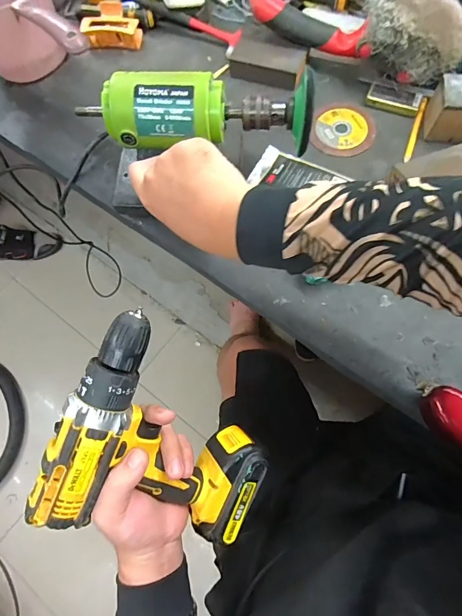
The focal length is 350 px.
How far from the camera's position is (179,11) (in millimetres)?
541

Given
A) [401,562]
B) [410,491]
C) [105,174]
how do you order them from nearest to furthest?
[401,562] → [410,491] → [105,174]

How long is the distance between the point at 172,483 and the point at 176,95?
14.98 inches

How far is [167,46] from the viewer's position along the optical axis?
0.559 meters

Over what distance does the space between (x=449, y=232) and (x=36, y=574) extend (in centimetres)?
134.8

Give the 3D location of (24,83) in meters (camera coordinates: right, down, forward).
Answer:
(-0.311, -0.337, 0.541)

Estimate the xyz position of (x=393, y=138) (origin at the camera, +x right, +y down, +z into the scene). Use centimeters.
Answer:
(21.7, -22.5, 47.9)

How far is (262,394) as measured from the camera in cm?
55.2

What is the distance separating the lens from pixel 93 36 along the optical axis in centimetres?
54.7

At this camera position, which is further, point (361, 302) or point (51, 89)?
point (51, 89)

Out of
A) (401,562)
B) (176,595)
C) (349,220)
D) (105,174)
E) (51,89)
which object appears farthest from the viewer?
(51,89)

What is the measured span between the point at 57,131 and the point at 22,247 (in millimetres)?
916

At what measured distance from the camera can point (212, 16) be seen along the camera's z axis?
0.577 meters

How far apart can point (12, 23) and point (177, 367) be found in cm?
88.0

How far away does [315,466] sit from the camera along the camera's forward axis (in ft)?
1.593

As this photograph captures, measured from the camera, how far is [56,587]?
1008 mm

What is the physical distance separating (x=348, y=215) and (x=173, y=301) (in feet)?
3.338

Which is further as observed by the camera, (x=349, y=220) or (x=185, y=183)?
(x=185, y=183)

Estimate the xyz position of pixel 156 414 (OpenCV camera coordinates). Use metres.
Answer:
(-0.067, 0.097, 0.317)

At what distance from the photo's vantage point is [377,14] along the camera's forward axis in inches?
16.89

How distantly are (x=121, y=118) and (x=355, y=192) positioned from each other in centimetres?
25.6

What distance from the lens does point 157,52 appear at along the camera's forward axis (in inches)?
21.91

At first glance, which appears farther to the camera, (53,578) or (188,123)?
(53,578)
